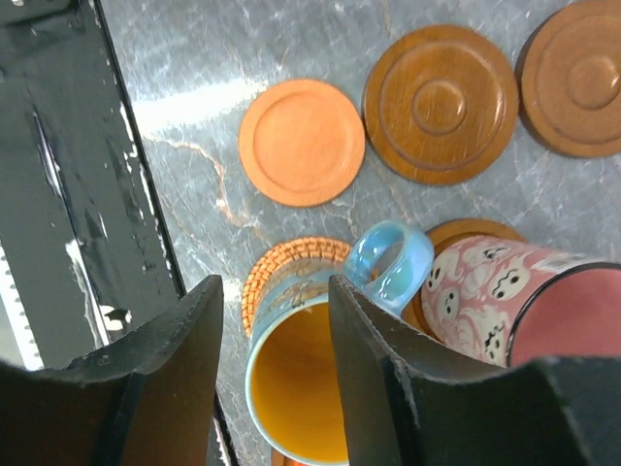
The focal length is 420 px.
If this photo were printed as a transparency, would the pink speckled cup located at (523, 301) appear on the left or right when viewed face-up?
right
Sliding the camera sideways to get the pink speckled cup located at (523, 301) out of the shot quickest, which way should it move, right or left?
left
